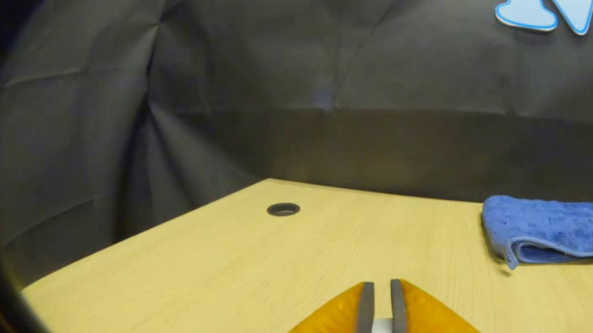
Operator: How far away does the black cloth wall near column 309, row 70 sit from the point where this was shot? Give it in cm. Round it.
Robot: About 49 cm.
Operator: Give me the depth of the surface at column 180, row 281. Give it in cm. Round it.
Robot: About 25 cm.
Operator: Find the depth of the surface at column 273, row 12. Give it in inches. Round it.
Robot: About 19 in.
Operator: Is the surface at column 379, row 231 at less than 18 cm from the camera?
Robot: No.
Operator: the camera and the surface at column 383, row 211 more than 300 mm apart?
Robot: Yes.
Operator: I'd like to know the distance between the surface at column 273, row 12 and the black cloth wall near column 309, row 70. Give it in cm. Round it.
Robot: About 19 cm.
